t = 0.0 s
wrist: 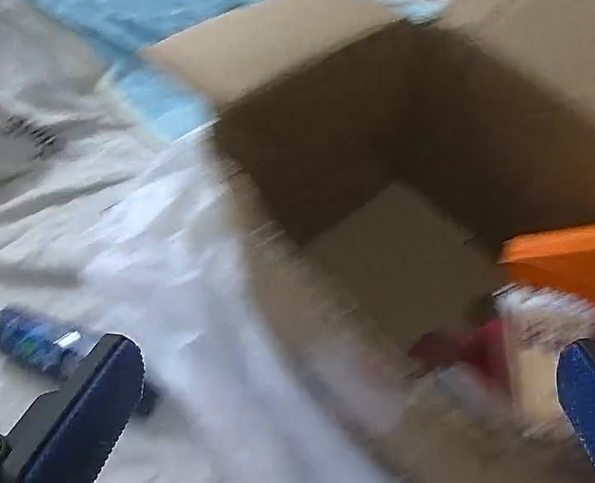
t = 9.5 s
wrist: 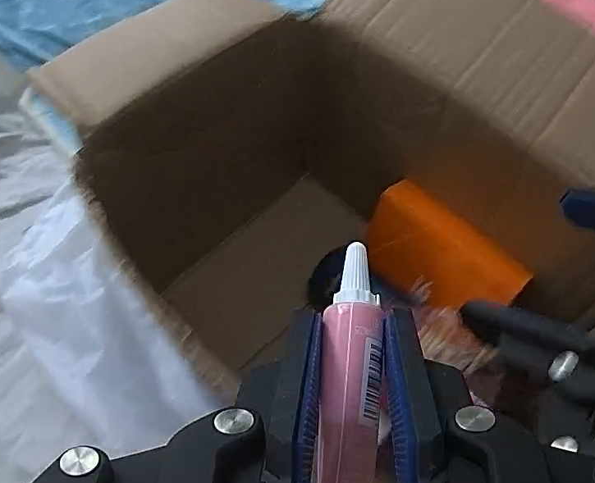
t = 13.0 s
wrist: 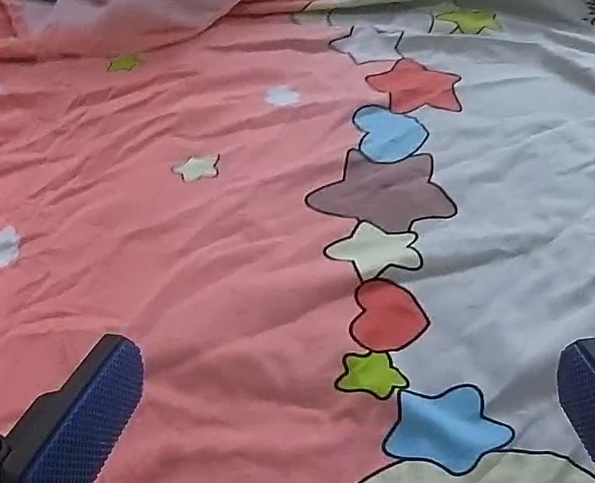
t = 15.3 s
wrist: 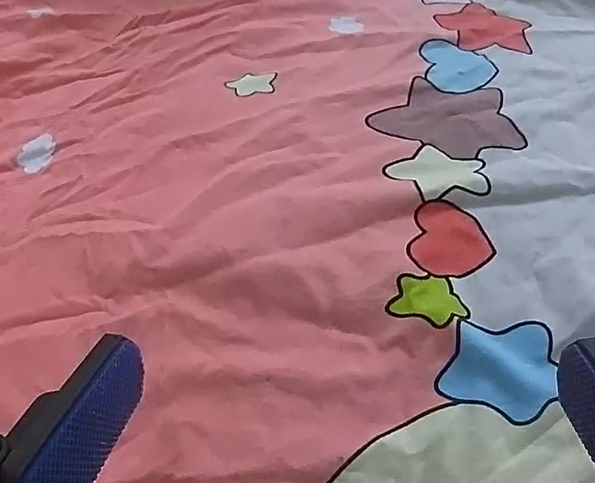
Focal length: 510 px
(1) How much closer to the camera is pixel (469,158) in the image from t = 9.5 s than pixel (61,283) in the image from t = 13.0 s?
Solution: 4.9cm
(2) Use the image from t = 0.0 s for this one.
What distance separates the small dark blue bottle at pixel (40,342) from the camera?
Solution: 30.5cm
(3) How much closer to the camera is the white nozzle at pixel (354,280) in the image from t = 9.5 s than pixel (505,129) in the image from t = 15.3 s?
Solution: 16.4cm
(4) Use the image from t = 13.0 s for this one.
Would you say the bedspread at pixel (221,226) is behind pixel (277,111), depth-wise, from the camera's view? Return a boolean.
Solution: false
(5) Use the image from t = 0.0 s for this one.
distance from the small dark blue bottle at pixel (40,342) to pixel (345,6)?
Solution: 29.3cm
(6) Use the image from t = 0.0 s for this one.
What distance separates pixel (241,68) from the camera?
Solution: 24.2cm
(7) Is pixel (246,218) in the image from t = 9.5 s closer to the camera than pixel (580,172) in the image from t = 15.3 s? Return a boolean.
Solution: false
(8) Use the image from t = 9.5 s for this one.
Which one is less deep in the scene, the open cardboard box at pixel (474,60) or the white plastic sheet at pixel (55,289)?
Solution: the open cardboard box
